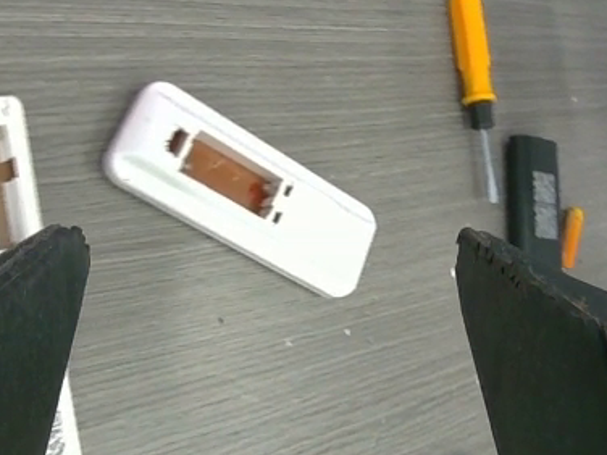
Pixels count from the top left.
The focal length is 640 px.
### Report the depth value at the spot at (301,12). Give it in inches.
12.8 inches

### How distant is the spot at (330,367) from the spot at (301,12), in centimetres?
18.1 centimetres

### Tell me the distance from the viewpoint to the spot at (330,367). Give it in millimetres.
315 millimetres

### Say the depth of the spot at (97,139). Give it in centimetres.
26.3 centimetres

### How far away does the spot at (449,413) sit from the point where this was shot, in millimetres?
354 millimetres

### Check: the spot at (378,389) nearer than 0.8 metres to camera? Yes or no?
yes

